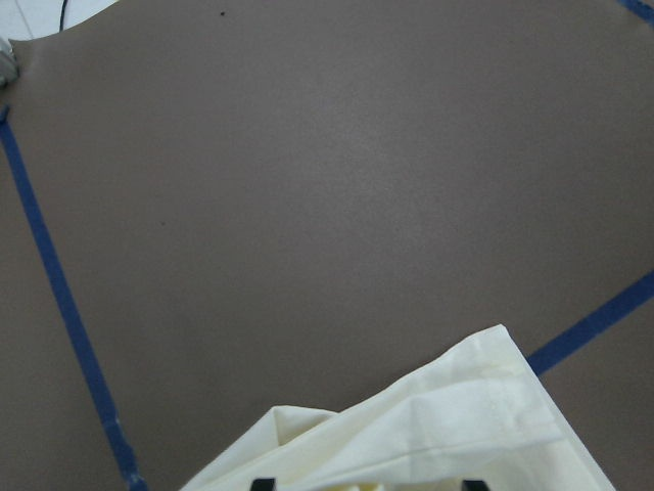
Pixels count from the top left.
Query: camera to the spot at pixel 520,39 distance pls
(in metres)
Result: Around 0.303 metres.
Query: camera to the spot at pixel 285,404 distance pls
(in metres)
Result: Around 0.239 metres.
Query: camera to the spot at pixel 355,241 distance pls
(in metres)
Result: Around 0.268 metres.
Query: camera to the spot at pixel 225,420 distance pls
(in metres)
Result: Around 0.242 metres.
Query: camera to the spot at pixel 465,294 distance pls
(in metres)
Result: Around 0.246 metres.
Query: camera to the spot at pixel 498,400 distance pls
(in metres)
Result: Around 0.220 metres.
